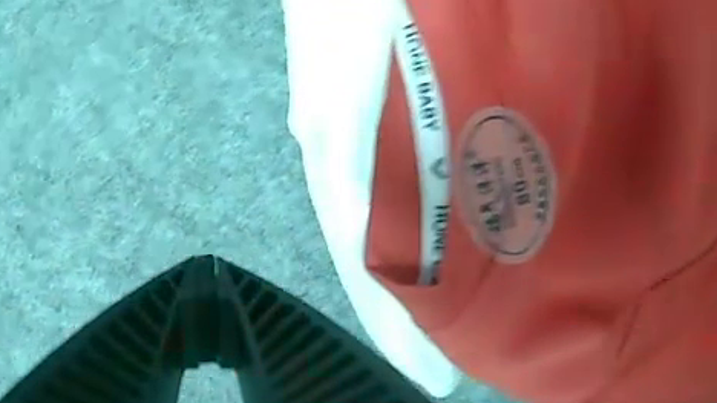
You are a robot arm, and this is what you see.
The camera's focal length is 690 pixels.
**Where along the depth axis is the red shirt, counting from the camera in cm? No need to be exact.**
16 centimeters, roughly.

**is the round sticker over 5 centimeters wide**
No

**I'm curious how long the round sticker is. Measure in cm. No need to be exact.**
Probably 4 centimeters.

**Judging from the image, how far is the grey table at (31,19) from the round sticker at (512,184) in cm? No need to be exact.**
16 centimeters

